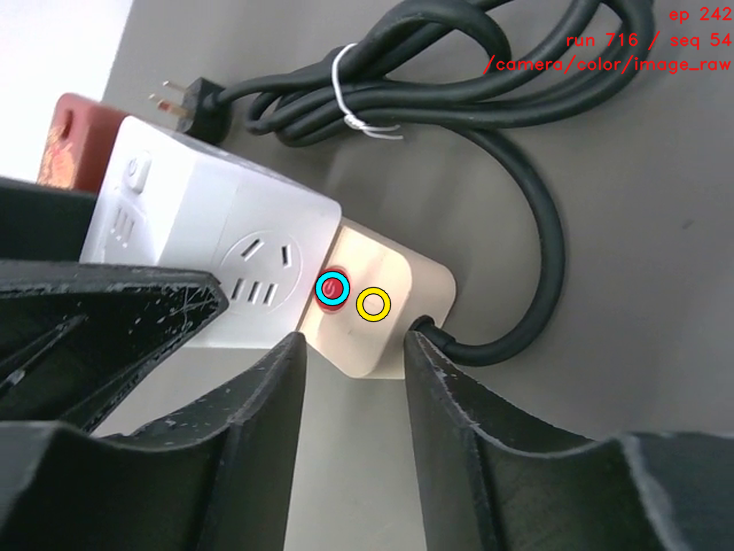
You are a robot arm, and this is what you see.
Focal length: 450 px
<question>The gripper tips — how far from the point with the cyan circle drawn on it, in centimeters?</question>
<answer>2</answer>
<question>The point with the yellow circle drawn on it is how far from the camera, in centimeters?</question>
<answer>15</answer>
